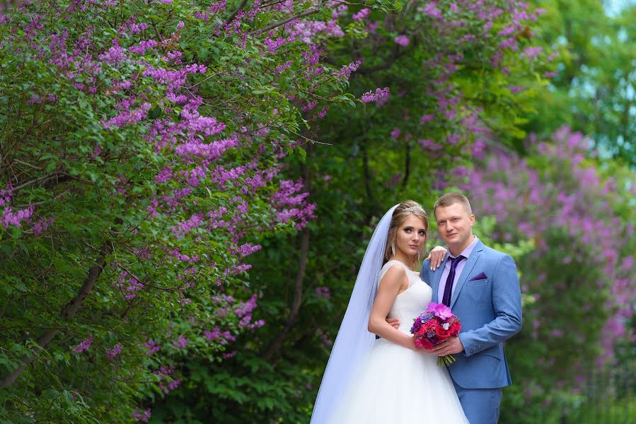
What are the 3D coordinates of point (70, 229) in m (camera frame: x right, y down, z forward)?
(-1.16, 0.08, 7.24)

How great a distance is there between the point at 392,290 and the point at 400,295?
72mm

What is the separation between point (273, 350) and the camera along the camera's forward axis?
16.0 meters

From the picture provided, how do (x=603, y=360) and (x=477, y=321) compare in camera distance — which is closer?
(x=477, y=321)

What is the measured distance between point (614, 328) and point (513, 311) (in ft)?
71.3

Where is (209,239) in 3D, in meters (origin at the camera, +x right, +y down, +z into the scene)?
(-0.69, 0.17, 9.79)

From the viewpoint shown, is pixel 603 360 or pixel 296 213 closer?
pixel 296 213

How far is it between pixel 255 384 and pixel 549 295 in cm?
1370

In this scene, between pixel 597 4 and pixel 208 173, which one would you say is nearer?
pixel 208 173

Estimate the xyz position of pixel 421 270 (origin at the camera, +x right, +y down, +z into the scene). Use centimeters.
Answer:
(67, 38, 1001)

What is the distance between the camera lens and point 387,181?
57.4 feet

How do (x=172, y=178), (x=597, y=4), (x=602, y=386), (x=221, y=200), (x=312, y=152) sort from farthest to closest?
(x=597, y=4), (x=602, y=386), (x=312, y=152), (x=221, y=200), (x=172, y=178)

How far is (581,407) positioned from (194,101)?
2110 centimetres

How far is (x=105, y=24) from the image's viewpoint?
318 inches

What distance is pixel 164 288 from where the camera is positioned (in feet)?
27.5

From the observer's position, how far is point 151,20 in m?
8.55

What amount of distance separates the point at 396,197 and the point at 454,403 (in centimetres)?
847

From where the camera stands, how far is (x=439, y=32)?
15518mm

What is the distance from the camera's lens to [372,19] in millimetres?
15814

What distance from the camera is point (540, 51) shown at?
53.6 feet

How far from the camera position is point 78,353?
9.16 metres

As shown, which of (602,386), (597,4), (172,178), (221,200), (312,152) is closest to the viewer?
(172,178)

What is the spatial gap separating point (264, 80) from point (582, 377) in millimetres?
21564
